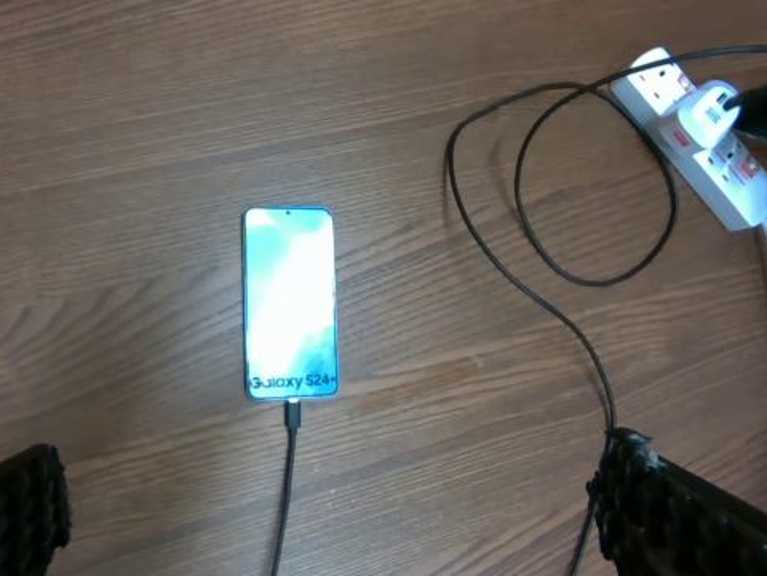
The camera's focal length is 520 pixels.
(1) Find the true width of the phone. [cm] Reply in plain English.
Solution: Probably around 7.4 cm.
